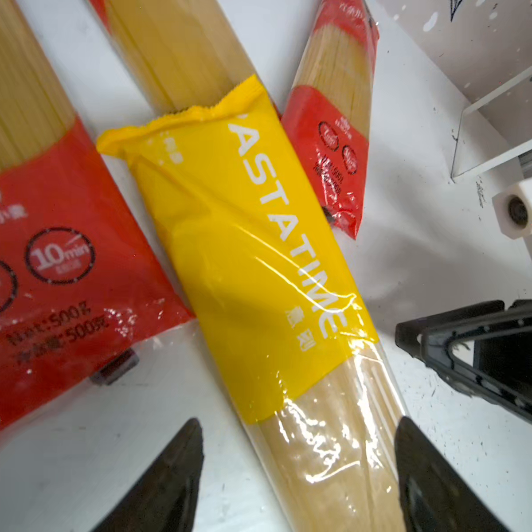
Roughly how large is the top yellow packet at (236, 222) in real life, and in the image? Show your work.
True span ≈ 14.3 cm
Opposite edges: (178, 113), (320, 379)
Span in pixels = sqrt((320 - 178)^2 + (379 - 113)^2) = 302 px
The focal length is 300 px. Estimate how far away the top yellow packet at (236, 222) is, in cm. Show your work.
Distance from the camera = focal length * true span / span in pixels = 300 * 14.3 / 302 = 14.2 cm
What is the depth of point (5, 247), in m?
0.105
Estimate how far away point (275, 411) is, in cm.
14.6
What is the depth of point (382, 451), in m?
0.163
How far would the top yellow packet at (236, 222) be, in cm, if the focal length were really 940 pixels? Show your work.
Distance from the camera = focal length * true span / span in pixels = 940 * 14.3 / 302 = 44.5 cm
